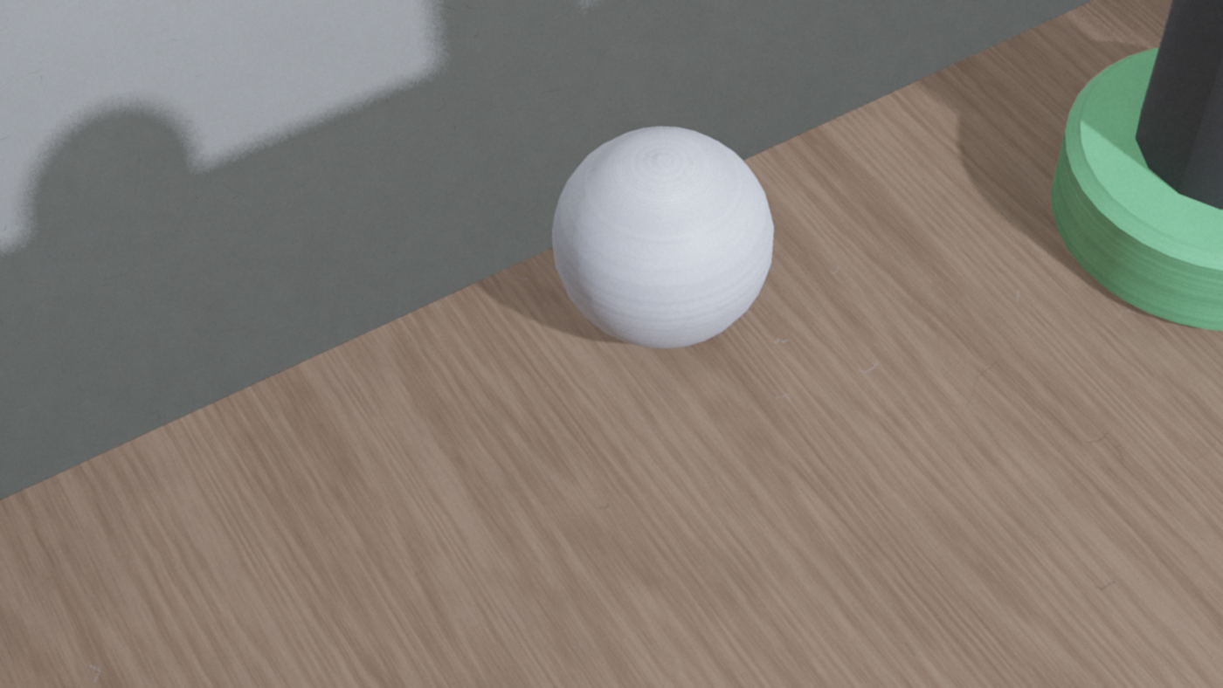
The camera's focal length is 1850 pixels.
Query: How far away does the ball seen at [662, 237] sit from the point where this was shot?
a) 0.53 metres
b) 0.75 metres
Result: a) 0.53 metres
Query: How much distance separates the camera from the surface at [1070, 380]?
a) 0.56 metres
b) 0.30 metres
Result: a) 0.56 metres
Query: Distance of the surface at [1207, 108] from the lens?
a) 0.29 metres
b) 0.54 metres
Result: b) 0.54 metres
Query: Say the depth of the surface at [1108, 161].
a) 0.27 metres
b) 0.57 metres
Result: b) 0.57 metres
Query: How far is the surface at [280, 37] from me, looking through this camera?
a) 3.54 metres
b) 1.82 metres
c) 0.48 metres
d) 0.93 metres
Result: d) 0.93 metres
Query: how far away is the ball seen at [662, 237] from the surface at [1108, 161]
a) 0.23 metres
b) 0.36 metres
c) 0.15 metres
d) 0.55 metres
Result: c) 0.15 metres
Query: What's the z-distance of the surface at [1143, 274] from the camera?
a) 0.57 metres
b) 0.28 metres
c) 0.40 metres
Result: a) 0.57 metres
